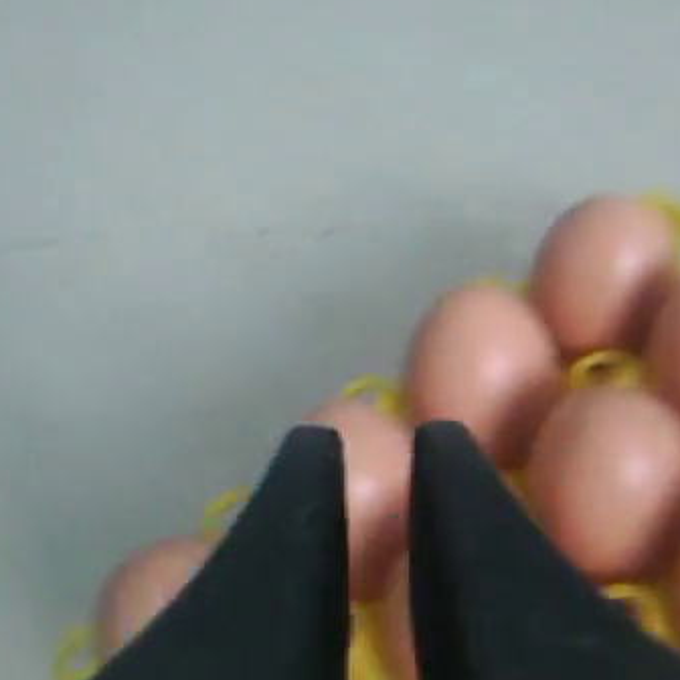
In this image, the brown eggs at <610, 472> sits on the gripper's right.
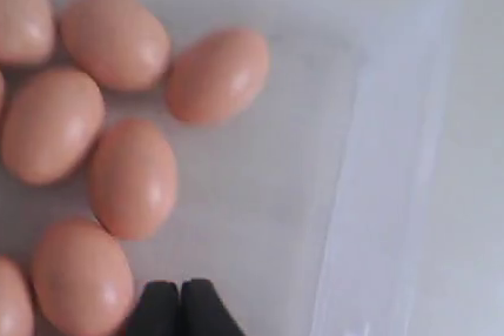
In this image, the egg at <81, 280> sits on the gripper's left.
